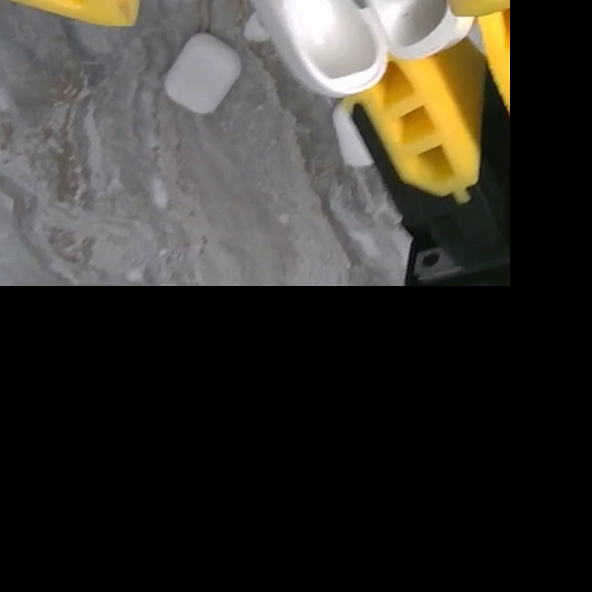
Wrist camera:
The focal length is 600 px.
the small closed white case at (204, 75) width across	1.8 inches
